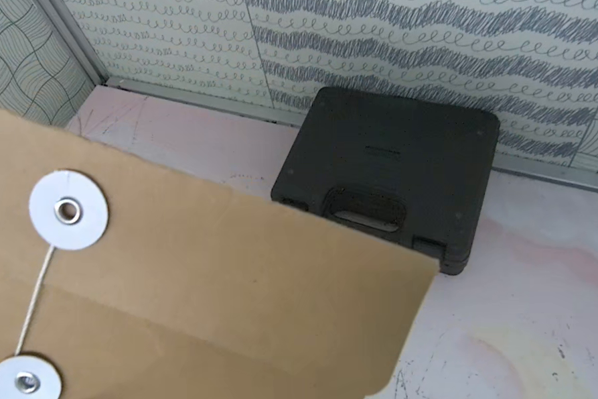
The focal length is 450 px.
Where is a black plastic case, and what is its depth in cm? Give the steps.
Location: (387, 168)
Opposite edges: (304, 122), (482, 199)
Span in the image = sqrt((482 - 304)^2 + (199 - 122)^2) = 194 px
Actual span ≈ 22.9 cm
Distance = focal length * actual span / span in the image = 450 * 22.9 / 194 = 53.1 cm
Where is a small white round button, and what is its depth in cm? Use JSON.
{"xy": [25, 380], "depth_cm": 15.6}
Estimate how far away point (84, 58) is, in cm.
87.4
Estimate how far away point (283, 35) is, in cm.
60.9
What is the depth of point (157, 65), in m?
0.804
